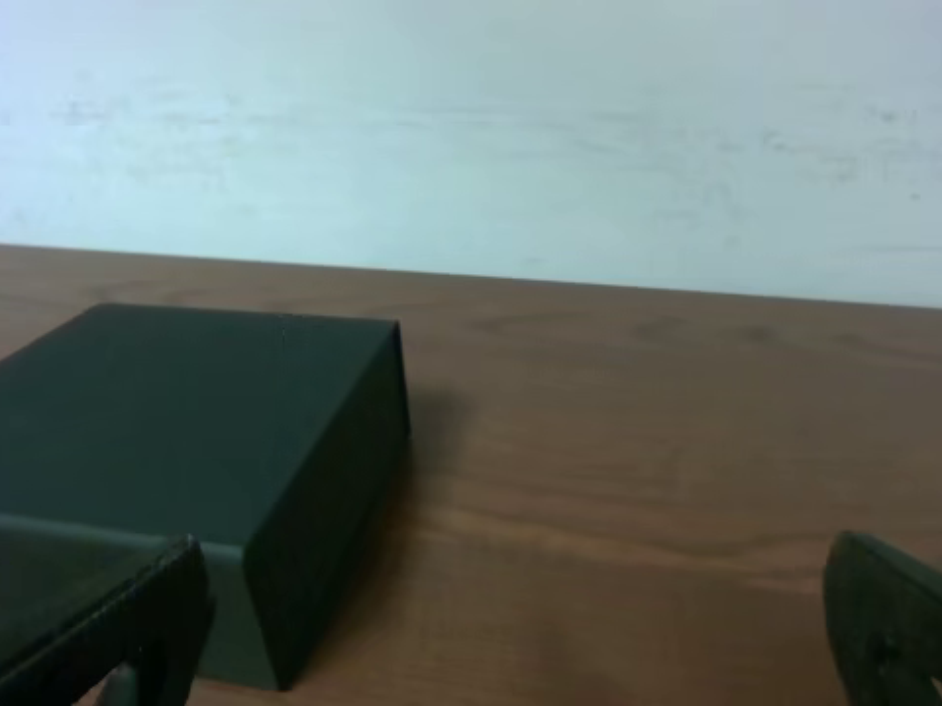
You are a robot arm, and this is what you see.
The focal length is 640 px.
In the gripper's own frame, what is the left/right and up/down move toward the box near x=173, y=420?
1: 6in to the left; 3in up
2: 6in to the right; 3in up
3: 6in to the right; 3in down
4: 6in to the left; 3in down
4
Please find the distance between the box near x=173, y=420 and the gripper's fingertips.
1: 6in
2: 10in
2
